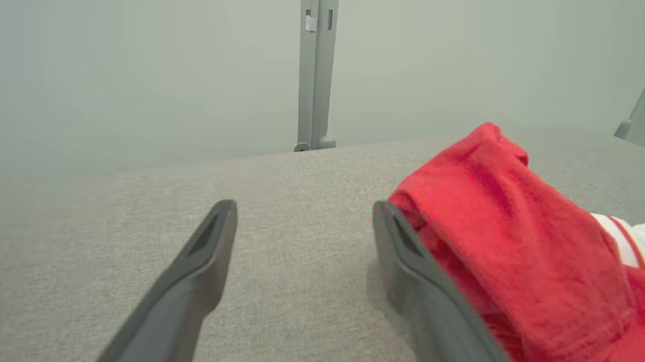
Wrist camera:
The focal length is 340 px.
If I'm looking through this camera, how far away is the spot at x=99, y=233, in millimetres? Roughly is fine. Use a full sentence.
In this image, the depth of the spot at x=99, y=233 is roughly 251 mm.

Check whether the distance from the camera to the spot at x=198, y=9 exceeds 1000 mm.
no

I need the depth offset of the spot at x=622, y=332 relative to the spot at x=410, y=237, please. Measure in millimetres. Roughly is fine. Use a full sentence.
Depth-wise, the spot at x=622, y=332 exceeds the spot at x=410, y=237 by 63 mm.

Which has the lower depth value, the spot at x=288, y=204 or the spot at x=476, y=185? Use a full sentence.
The spot at x=288, y=204 and the spot at x=476, y=185 differ in depth, and the closer of them is the spot at x=476, y=185.

